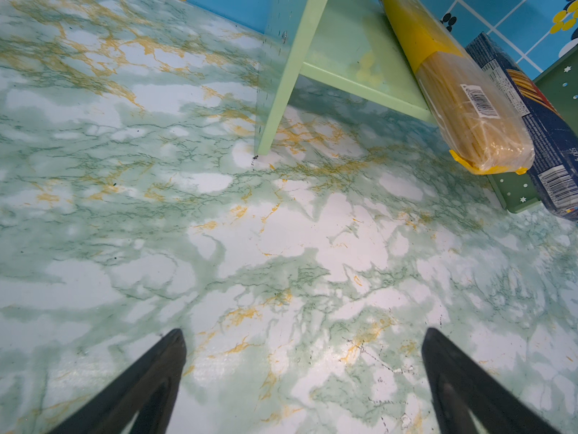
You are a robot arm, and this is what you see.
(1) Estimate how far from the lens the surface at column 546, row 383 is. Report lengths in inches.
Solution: 11.8 inches.
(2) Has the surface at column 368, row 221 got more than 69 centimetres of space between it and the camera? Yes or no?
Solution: No.
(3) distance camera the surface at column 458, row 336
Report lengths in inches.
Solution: 11.2 inches.
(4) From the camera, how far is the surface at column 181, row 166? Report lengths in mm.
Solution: 254 millimetres.
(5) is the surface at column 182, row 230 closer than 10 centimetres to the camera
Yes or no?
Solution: No.
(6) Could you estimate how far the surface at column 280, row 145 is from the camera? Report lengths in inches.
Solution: 12.3 inches.
